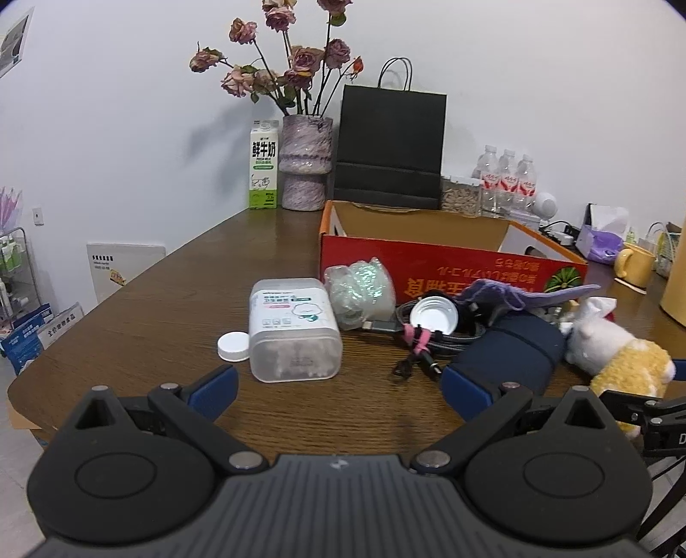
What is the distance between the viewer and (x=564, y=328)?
0.25 metres

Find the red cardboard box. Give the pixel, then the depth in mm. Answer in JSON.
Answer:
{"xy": [454, 266], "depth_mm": 298}

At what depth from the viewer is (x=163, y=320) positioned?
275 mm

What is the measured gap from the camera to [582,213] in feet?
2.63

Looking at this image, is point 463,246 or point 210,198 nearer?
point 463,246

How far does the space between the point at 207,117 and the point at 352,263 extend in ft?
2.64

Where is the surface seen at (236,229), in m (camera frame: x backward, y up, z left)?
(-0.585, 0.111, 0.203)

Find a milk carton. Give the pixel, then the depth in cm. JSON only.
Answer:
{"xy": [262, 165], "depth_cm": 75.1}

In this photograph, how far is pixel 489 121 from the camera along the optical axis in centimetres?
74.0

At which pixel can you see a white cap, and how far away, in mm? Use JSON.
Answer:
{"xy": [232, 346], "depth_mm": 233}

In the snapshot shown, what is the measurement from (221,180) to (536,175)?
940 millimetres

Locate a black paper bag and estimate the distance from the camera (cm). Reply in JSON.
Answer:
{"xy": [387, 150], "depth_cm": 70.5}

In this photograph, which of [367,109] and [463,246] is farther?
[367,109]

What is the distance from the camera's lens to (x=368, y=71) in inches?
28.33

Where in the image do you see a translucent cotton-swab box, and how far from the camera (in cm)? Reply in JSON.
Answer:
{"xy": [293, 329], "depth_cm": 20.8}

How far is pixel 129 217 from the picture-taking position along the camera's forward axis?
0.93m

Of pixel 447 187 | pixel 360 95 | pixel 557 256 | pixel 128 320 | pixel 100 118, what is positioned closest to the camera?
pixel 128 320

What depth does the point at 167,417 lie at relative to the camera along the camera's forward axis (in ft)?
0.24

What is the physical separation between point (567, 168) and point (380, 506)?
42.06 inches

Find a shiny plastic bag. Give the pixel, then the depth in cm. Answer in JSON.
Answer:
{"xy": [359, 290], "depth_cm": 25.6}

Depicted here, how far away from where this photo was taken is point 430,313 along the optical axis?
10.43 inches

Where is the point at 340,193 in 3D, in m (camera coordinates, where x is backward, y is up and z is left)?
(-0.752, 0.227, 0.003)

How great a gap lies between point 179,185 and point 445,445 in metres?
1.04
